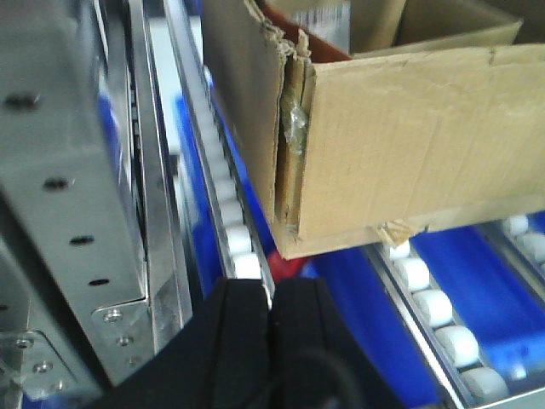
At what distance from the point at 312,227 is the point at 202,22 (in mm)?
293

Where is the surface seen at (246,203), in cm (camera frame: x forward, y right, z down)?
(45.5, -1.7, 1.9)

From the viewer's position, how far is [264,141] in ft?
1.08

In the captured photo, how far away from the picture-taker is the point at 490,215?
15.17 inches

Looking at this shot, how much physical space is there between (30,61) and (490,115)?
282mm

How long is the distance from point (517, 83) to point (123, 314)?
0.31 meters

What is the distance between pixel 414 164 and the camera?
30.9cm

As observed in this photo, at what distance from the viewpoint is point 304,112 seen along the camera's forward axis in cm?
27.6

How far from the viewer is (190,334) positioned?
0.269 feet

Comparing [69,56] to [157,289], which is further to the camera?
[157,289]

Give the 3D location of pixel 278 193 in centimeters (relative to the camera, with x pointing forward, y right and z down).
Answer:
(34.5, 1.3, 0.7)

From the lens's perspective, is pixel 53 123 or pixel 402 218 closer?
pixel 53 123

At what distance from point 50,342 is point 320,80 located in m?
0.25

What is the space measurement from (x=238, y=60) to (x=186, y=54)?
12.68 inches

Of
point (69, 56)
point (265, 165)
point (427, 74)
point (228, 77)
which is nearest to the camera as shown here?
point (69, 56)

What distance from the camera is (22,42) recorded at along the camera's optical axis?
12.5cm

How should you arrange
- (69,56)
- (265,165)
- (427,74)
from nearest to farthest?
(69,56)
(427,74)
(265,165)

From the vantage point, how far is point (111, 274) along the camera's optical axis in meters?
0.25

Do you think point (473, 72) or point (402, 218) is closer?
point (473, 72)

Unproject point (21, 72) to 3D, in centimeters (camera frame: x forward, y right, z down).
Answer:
(13.3, -7.6, -3.6)

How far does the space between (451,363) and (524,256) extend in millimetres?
168

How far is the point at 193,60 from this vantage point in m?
0.66

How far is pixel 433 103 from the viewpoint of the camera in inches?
10.91
